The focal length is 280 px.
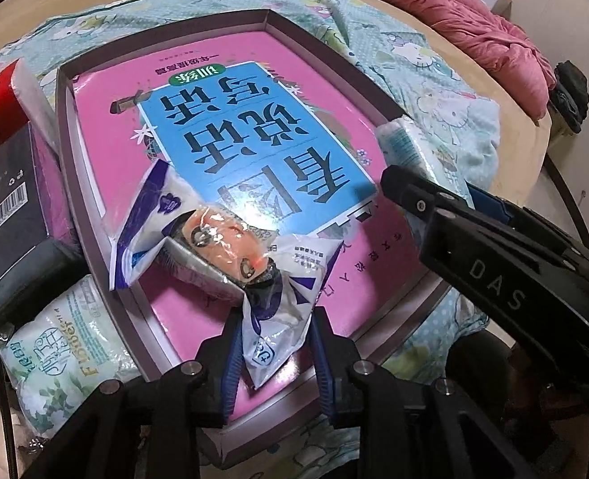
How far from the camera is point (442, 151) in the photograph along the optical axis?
0.137 m

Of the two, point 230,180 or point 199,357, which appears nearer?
point 199,357

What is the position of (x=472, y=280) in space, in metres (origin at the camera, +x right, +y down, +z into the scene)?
(0.054, 0.012, 0.069)

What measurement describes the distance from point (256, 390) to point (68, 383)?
0.087m

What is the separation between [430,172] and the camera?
0.126 meters

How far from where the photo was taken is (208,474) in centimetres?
9.7

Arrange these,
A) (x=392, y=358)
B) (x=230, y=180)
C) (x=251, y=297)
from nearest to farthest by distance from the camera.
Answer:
1. (x=251, y=297)
2. (x=392, y=358)
3. (x=230, y=180)

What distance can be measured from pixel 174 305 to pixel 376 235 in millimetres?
125

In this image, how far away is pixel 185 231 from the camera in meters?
0.106

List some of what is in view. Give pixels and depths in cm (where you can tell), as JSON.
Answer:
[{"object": "orange toy", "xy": [229, 245], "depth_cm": 10.6}, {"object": "purple-rimmed shallow box", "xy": [72, 146], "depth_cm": 13.0}, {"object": "dark box", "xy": [9, 231]}]

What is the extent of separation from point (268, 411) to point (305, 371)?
28mm

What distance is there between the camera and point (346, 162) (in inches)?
7.34

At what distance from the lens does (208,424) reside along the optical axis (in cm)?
6.1

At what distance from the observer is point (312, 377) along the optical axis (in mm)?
123

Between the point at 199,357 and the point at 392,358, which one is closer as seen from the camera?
the point at 199,357

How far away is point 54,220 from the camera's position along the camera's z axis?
0.253ft

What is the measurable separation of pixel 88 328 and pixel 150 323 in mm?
33

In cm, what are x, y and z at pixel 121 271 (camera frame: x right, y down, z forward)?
(-7.4, 1.3, 10.1)
